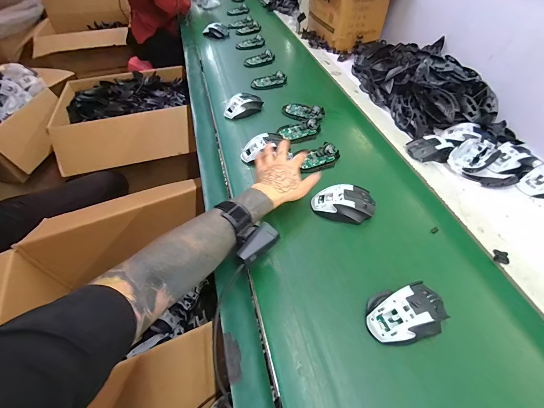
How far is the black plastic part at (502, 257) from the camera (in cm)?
46.5
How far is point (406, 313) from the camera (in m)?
0.379
